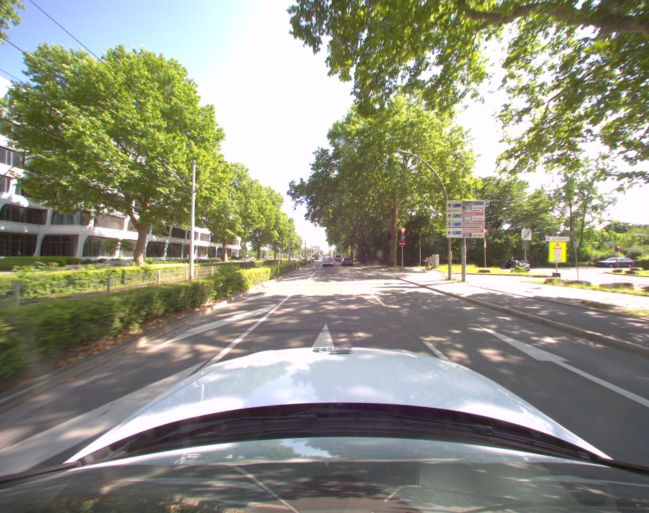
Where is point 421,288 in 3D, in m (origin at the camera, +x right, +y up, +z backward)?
(4.67, -1.66, -12.28)

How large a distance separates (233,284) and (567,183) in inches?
2268

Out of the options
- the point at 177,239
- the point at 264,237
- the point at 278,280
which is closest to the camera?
the point at 278,280

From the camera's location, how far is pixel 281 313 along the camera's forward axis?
262 inches

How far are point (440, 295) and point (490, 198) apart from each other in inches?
1549

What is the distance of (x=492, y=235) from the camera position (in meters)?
37.3

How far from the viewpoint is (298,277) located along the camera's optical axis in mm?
19380

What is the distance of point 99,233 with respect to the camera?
121 ft

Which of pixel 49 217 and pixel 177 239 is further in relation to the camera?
pixel 177 239

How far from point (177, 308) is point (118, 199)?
91.6ft

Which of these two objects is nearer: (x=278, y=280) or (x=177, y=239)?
(x=278, y=280)

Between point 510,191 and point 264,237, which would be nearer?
point 510,191

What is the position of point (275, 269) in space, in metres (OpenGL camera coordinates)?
(-3.85, -1.05, -17.50)

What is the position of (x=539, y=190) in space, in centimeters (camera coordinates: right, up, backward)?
(2974, 895, -3431)

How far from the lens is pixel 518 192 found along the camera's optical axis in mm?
31654

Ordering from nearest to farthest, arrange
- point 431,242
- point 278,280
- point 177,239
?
point 278,280 → point 431,242 → point 177,239

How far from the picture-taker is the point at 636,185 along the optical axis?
251 inches

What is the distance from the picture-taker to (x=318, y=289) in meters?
11.6

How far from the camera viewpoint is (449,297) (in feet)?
31.7

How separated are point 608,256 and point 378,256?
120 feet

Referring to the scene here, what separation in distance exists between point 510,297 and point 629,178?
459 centimetres

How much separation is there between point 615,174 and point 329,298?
939 centimetres

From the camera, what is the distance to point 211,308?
23.6 ft
